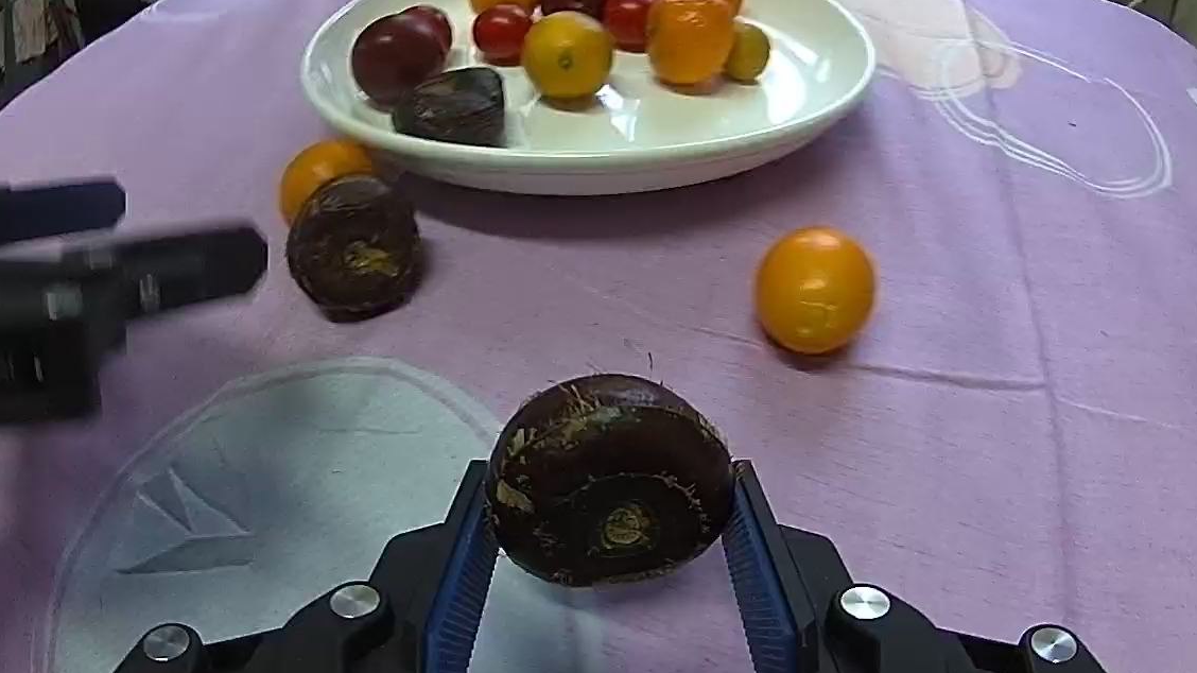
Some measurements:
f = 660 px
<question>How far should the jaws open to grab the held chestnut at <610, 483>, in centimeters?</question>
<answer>about 4 centimeters</answer>
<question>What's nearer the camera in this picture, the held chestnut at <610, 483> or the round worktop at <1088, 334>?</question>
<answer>the held chestnut</answer>
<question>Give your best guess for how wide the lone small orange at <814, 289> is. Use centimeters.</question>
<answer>about 3 centimeters</answer>
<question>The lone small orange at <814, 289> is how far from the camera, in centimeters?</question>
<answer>about 17 centimeters</answer>
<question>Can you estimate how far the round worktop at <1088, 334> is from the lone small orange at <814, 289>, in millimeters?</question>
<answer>about 112 millimeters</answer>
